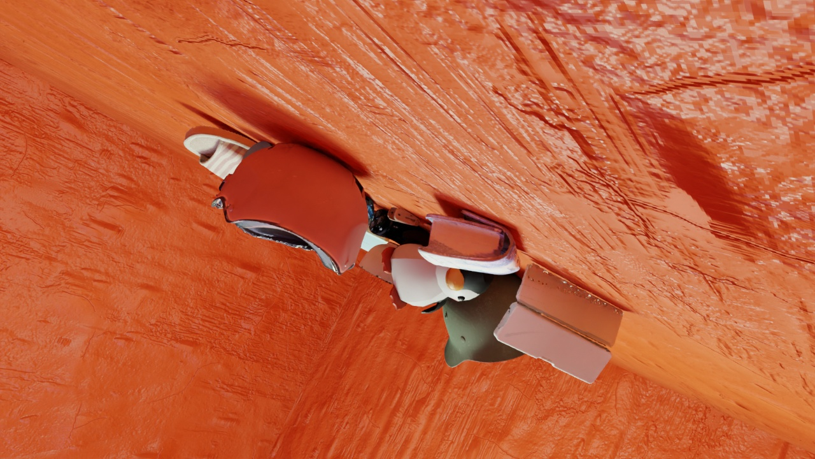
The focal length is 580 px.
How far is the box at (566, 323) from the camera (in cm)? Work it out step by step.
Edge pixels: (509, 306), (610, 358)
Actual size ~ 18.1 cm
Size in the image = sqrt((610 - 509)**2 + (358 - 306)**2) = 114 px
Depth = focal length * actual size / size in the image = 580 * 18.1 / 114 = 92.1 cm
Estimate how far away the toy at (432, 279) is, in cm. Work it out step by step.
Edge pixels: (391, 252), (484, 292)
Actual size ~ 18.1 cm
Size in the image = sqrt((484 - 391)**2 + (292 - 252)**2) = 101 px
Depth = focal length * actual size / size in the image = 580 * 18.1 / 101 = 103.9 cm
